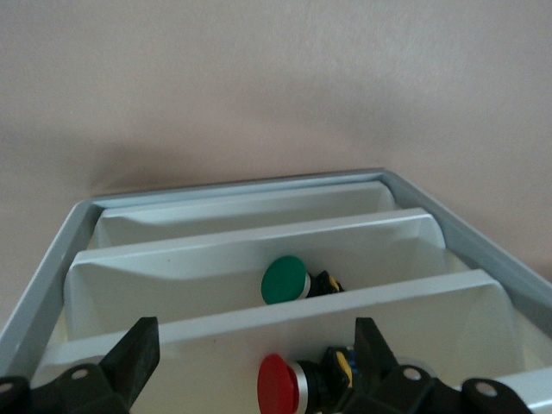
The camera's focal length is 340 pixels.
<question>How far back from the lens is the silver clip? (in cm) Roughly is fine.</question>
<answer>The camera can't see the silver clip from here.</answer>
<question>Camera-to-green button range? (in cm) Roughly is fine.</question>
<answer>Estimated at 23 centimeters.</answer>
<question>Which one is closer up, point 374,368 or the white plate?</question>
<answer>I can't see the white plate here.</answer>
